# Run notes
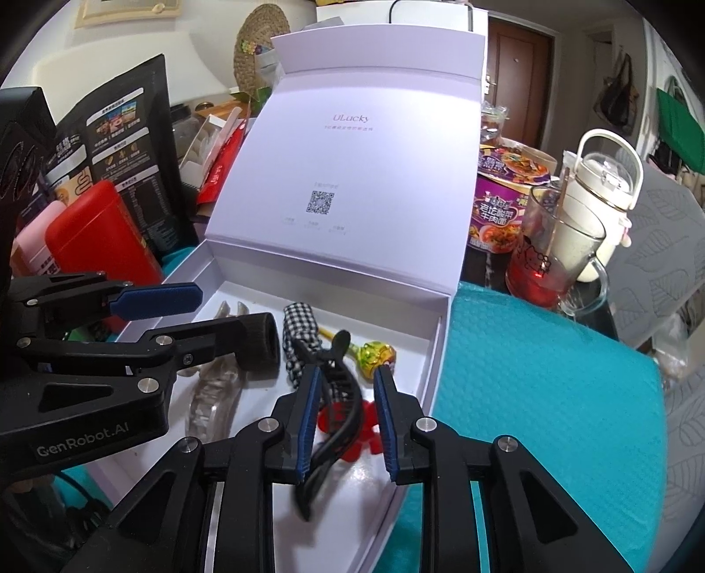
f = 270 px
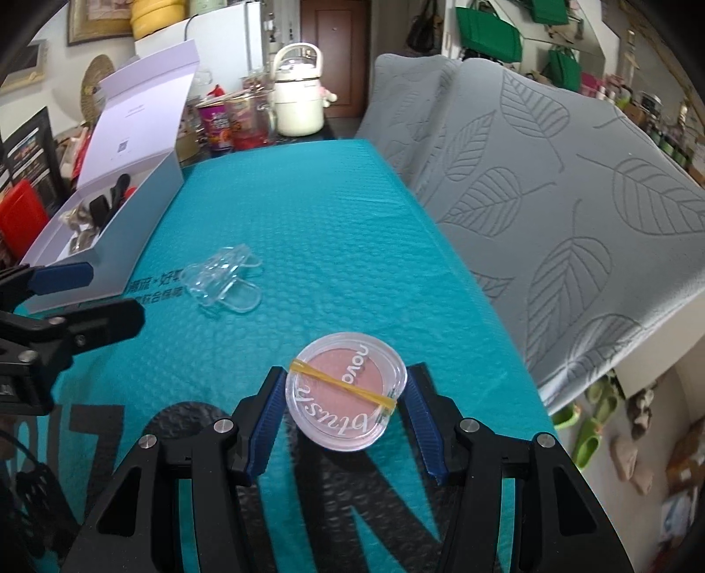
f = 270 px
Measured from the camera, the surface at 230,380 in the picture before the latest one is 6.9 in away.
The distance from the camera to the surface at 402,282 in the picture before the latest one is 7.0 in.
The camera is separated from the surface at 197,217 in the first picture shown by 11.1 in.
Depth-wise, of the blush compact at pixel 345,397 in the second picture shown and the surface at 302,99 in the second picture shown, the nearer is the blush compact at pixel 345,397 in the second picture shown.
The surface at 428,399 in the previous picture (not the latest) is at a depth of 5.4 in.
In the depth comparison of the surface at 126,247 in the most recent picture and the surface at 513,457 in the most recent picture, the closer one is the surface at 513,457 in the most recent picture.
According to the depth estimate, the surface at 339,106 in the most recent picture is 121.7 in from the camera.
